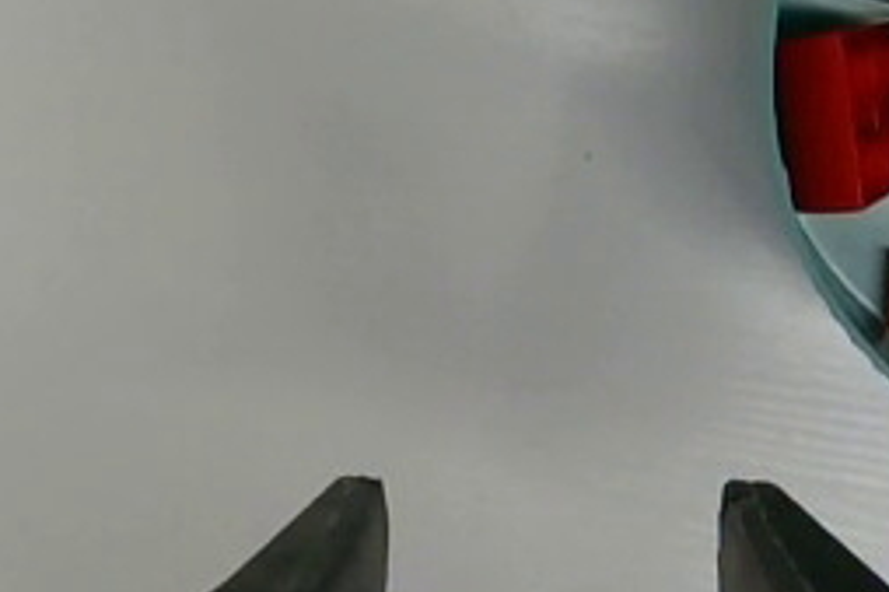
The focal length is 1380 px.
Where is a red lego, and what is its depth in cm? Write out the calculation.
Pixel: (866, 113)
Opposite edges: (856, 29), (882, 195)
Size in pixels = sqrt((882 - 856)^2 + (195 - 29)^2) = 168 px
True size: about 3.0 cm
Depth = focal length * true size / size in pixels = 1380 * 3.0 / 168 = 24.6 cm
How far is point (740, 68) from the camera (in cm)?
32.2
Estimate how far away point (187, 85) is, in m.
0.33
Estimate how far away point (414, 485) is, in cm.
34.7
